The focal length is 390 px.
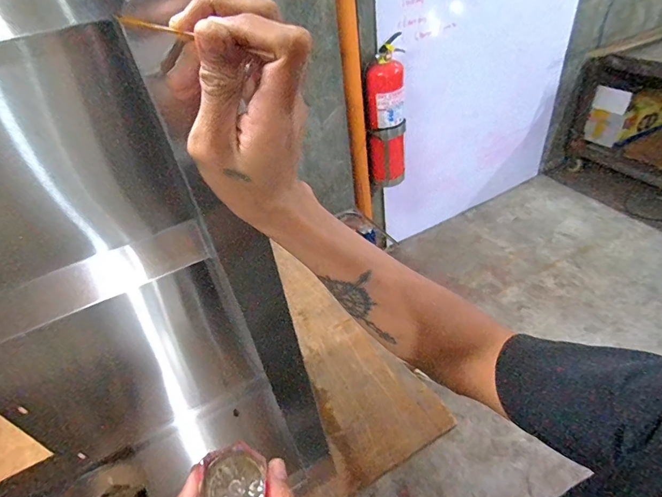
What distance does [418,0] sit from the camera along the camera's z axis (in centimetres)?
156.4

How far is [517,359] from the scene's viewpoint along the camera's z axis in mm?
332

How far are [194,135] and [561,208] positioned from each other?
2418mm

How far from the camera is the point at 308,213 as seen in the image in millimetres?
300

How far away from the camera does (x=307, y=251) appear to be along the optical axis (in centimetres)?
30.4

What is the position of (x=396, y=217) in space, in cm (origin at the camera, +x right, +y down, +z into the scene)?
(33.6, -15.6, 203.1)

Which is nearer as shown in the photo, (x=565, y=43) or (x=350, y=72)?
(x=350, y=72)

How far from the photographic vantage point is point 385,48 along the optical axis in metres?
1.521

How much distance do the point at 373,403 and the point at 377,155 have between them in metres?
1.210

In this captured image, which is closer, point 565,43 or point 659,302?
point 659,302

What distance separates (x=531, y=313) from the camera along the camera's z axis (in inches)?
69.13

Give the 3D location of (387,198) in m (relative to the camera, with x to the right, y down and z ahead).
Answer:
(0.276, -0.245, 1.946)

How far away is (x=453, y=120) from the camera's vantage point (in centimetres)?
205.3

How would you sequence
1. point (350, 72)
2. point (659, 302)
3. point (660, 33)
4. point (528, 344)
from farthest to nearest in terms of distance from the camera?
point (660, 33) > point (659, 302) > point (350, 72) > point (528, 344)

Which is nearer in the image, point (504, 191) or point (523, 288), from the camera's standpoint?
point (523, 288)

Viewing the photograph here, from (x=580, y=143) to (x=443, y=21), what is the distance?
125.8cm

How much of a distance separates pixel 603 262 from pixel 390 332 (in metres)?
2.030

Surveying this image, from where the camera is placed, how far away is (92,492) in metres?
0.706

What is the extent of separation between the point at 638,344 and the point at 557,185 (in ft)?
3.507

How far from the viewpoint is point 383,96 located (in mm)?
1585

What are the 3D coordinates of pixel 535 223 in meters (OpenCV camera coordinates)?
(1.106, -0.136, 2.162)

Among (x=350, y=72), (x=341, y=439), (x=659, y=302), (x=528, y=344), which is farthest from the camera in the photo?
(x=659, y=302)

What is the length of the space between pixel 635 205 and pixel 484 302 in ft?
3.533
